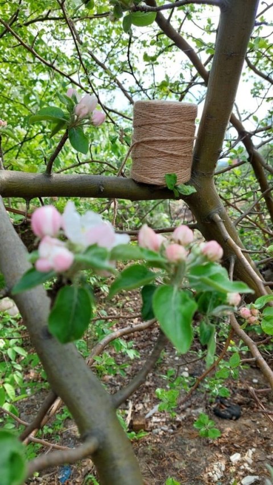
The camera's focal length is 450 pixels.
> Whats the length of the young green leaf at 175,315
Measure in meters. No need to be exact.
0.05m
> Could you tell me how long the apple blossom at 90,229 is in the real world in meters? No need to be exact.
0.05m
> 0.04m wide hole, the young green leaf at 175,315 pass or not
(Y/N)
Y
> teleop here, will the jute twine at 162,140 fit between the pads at 0.2m open? (Y/N)
Y
> Of the jute twine at 162,140 and the apple blossom at 90,229, which is a longer way from the camera?
the jute twine
> How much length does the flower cluster at 185,250 have in meters? No need to be exact.
0.10m
